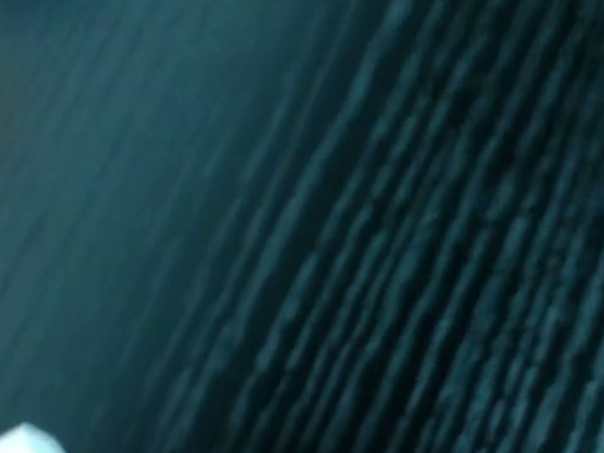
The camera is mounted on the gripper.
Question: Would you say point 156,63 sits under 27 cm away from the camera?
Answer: yes

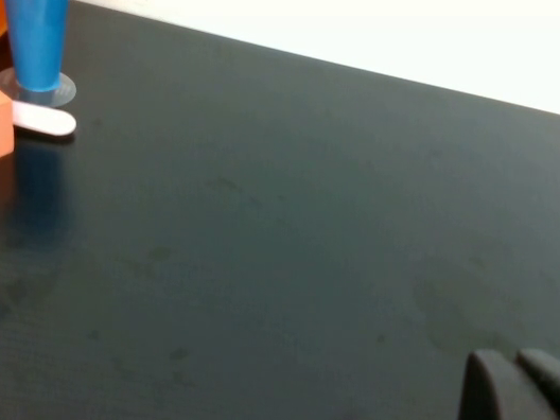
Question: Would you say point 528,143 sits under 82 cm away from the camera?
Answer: yes

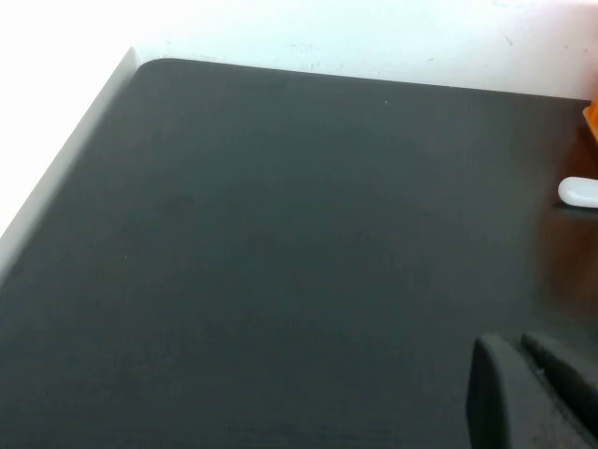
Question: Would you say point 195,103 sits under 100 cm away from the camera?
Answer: yes

